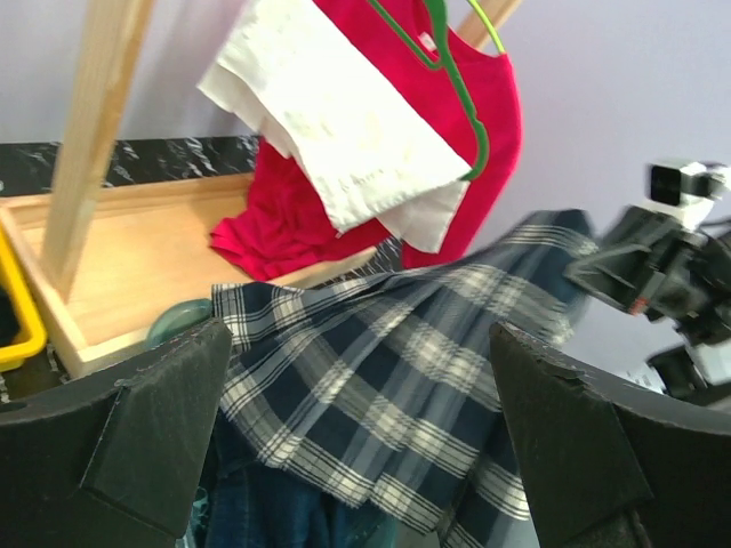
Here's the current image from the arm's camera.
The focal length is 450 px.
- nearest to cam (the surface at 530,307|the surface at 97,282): surface at 530,307
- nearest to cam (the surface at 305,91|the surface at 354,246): surface at 305,91
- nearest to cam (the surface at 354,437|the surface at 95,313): surface at 354,437
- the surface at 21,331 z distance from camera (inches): 17.9
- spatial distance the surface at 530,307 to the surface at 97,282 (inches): 21.0
